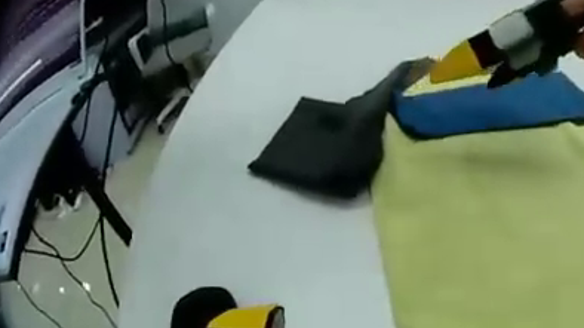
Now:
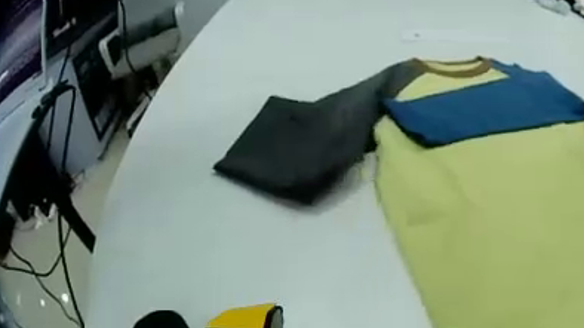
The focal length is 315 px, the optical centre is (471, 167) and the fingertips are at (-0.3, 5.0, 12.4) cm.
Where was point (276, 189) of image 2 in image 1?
[308, 185]
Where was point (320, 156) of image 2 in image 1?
[347, 153]
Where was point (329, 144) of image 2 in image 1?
[355, 142]
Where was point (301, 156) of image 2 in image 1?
[330, 154]
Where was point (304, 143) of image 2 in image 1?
[333, 141]
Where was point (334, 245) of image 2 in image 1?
[362, 238]
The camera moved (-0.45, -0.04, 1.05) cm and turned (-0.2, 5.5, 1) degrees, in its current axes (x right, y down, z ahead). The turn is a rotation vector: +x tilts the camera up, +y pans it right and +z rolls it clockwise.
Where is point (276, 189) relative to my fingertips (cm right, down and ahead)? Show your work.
In image 1: (308, 185)
Lens distortion: too large to triangulate
Depth ~ 22.9 cm
Right of the camera ~ -16.4 cm
Down from the camera ~ 1.8 cm
From the fingertips = (right, down, depth) - fingertips = (-16.4, 1.8, 22.9) - (-0.3, 5.0, 12.4) = (-16.1, -3.2, 10.5) cm
If I closed now, would that point be between the fingertips? no
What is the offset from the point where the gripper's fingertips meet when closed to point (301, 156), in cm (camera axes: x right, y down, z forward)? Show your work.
In image 1: (330, 154)
Lens distortion: too large to triangulate
Depth ~ 25.7 cm
Right of the camera ~ -15.4 cm
Down from the camera ~ -1.0 cm
From the fingertips = (right, down, depth) - fingertips = (-15.4, -1.0, 25.7) - (-0.3, 5.0, 12.4) = (-15.1, -6.0, 13.3) cm
If I closed now, would that point be between the fingertips? no
